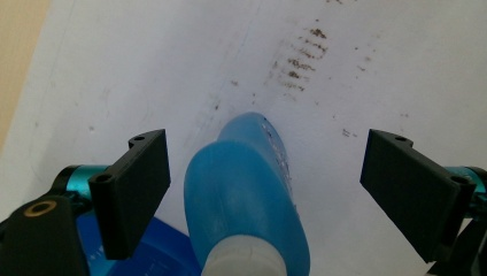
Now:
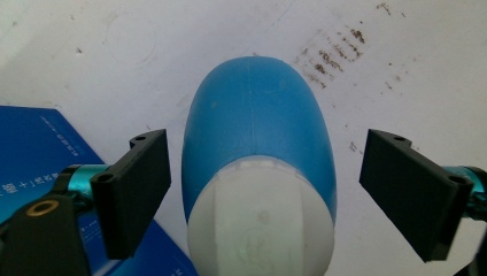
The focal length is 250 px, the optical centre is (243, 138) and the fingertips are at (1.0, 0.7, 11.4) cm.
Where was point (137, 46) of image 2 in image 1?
[134, 109]
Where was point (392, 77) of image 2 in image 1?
[362, 60]
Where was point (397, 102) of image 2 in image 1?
[374, 81]
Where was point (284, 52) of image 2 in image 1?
[257, 71]
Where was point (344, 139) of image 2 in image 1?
[335, 129]
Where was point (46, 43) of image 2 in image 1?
[65, 131]
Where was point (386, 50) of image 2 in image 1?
[348, 37]
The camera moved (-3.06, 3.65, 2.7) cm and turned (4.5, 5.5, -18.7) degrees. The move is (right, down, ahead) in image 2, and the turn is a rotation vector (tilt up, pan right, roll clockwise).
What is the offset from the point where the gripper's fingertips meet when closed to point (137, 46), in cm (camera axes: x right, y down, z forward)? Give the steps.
In image 1: (134, 109)
Lens distortion: small
With the camera's turn undone = (134, 109) rotated by (-4.5, -5.5, 18.7) degrees = (119, 89)
Disparity in y = 89 - 46 = 43 px
Pixels from centre = 89 - 138 = -49 px
Depth = (focal length * move down - pixels from centre * move ahead) / disparity = (250 * 3.65 - (-49) * 2.7) / 43 = (912.5 - (-132.3)) / 43 = 1044.8 / 43 = 24.3 cm
Right of the camera = (x - centre x) * depth / focal length = (137 - 243) * 24.3 / 250 = -10.3 cm
Down from the camera = (y - centre y) * depth / focal length = (46 - 138) * 24.3 / 250 = -8.9 cm
From the fingertips = (right, down, depth) - fingertips = (-10.3, -8.9, 24.3) - (1.0, 0.7, 11.4) = (-11.3, -9.6, 12.9) cm
Would closing now pinch that exact spot? no
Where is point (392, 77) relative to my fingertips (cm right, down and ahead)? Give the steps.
In image 1: (362, 60)
Lens distortion: small
With the camera's turn undone = (362, 60) rotated by (-4.5, -5.5, 18.7) degrees = (347, 119)
Disparity in x = 347 - 392 = -45 px
Pixels from centre = 347 - 243 = 104 px
Depth = (focal length * move right - pixels from centre * move ahead) / disparity = (250 * (-3.06) - 104 * 2.7) / (-45) = (-765 - 280.8) / (-45) = -1045.8 / (-45) = 23.2 cm
Right of the camera = (x - centre x) * depth / focal length = (392 - 243) * 23.2 / 250 = 13.8 cm
Down from the camera = (y - centre y) * depth / focal length = (77 - 138) * 23.2 / 250 = -5.7 cm
From the fingertips = (right, down, depth) - fingertips = (13.8, -5.7, 23.2) - (1.0, 0.7, 11.4) = (12.8, -6.4, 11.8) cm
Would closing now pinch that exact spot? no
